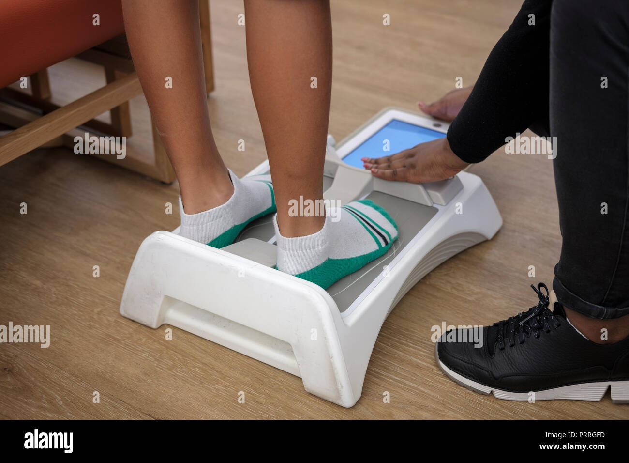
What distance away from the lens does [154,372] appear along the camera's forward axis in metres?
0.94

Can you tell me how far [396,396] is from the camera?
0.91 metres

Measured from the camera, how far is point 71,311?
104 cm

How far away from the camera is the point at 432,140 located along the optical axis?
1.29 meters

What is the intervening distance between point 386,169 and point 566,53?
515mm

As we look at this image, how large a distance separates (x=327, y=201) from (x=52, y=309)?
0.48 metres

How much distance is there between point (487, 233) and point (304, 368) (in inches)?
20.3

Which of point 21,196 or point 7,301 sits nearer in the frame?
point 7,301

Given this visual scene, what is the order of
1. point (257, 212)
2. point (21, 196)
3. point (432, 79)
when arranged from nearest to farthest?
point (257, 212) < point (21, 196) < point (432, 79)

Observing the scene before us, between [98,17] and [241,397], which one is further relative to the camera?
[98,17]

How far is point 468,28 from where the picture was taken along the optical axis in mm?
2123

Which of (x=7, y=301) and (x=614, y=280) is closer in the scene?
(x=614, y=280)

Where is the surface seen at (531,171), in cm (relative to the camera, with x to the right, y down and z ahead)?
(49, -14, 145)

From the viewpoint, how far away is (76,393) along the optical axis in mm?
898

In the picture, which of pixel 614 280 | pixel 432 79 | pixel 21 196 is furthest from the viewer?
pixel 432 79

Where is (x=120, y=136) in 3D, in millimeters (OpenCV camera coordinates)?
(-451, -220, 1491)

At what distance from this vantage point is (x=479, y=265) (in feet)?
3.85

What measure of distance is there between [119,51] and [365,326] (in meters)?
0.78

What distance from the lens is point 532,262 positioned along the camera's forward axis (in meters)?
1.18

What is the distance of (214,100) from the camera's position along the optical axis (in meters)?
1.70

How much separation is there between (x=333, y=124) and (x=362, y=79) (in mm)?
286

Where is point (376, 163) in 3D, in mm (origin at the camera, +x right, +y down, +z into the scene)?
(118, -128, 1218)
